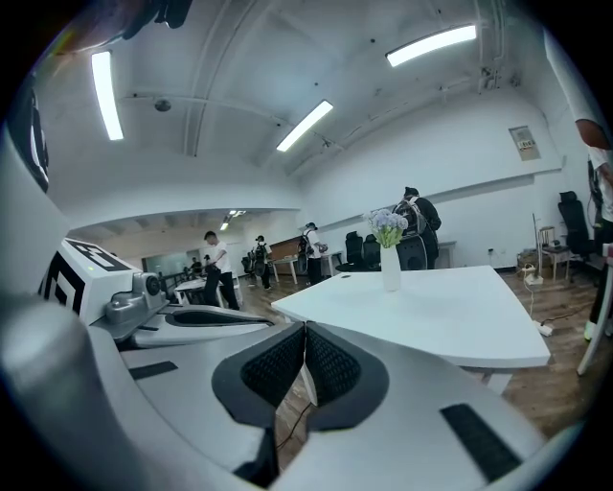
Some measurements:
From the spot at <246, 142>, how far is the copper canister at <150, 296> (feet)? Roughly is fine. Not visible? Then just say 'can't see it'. can't see it
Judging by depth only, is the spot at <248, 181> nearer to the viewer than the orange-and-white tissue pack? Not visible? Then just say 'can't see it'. can't see it
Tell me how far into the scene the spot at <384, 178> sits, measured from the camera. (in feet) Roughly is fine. 8
